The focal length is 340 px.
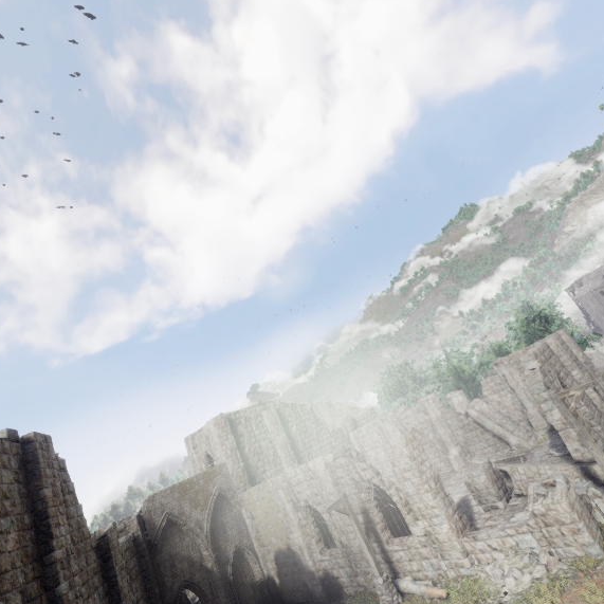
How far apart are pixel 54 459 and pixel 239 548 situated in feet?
52.3

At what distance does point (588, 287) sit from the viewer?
68.3 m

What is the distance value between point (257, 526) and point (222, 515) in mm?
2632

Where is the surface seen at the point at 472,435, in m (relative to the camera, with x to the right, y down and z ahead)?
(13.58, 10.85, 27.47)

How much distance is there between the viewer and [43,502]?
36.0 feet

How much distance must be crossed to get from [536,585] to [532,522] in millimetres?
1958

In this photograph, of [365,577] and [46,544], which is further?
[365,577]

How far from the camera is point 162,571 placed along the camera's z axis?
753 inches

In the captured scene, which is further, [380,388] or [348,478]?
[380,388]

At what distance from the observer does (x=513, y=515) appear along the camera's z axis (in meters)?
16.3

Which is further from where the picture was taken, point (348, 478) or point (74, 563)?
point (348, 478)

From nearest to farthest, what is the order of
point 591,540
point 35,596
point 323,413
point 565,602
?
1. point 35,596
2. point 565,602
3. point 591,540
4. point 323,413

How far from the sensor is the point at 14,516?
32.2ft

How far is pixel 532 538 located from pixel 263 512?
16634 millimetres

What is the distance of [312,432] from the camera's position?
3268 centimetres

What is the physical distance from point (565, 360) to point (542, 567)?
15.5m

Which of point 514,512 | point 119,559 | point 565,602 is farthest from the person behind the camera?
point 514,512

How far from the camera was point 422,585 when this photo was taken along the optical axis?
1374 cm

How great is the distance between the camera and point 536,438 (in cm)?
2505

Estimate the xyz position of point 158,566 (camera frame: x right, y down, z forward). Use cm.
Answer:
(-848, 1563, 1914)

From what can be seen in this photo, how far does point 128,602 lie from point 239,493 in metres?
10.9

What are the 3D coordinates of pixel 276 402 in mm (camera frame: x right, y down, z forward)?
(-2503, 9776, 31992)

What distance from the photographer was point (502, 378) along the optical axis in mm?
30165
